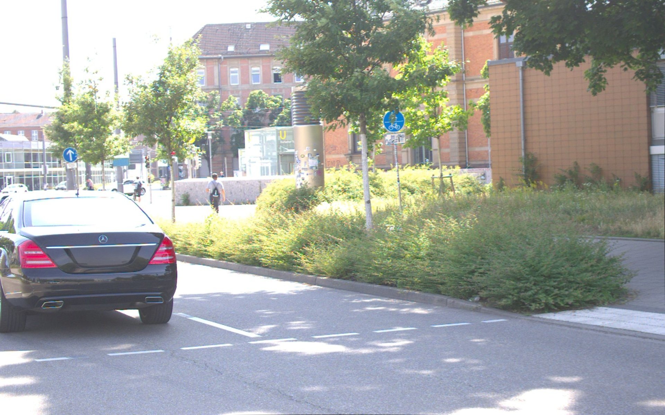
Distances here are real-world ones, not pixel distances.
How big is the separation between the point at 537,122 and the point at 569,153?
168 cm

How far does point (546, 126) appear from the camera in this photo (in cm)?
3979

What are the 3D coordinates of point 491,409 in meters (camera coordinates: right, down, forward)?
(1.08, 1.38, 7.97)

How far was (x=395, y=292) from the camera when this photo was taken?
1593 cm

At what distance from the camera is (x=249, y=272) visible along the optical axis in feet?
67.8

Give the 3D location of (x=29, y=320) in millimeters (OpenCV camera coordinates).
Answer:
(-3048, 1185, 12028)

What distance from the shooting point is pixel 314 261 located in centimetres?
1880

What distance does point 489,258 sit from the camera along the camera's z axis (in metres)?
14.4

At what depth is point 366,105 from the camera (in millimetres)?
17427

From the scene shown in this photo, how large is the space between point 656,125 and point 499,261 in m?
24.3

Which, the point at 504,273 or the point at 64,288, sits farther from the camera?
the point at 504,273

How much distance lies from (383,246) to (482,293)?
8.76ft

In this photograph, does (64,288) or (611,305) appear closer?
(64,288)

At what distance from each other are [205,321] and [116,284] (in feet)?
6.47

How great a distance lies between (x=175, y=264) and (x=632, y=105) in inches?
1098

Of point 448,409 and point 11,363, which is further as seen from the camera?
point 11,363

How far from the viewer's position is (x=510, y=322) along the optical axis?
505 inches

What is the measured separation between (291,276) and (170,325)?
21.8ft

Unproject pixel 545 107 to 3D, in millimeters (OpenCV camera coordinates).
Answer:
(7220, -3209, 39823)

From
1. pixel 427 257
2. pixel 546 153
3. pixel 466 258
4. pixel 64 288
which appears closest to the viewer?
pixel 64 288

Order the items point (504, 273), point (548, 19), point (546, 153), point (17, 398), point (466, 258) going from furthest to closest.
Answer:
point (546, 153)
point (548, 19)
point (466, 258)
point (504, 273)
point (17, 398)

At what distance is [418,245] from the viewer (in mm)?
15724

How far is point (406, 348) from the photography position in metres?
11.1
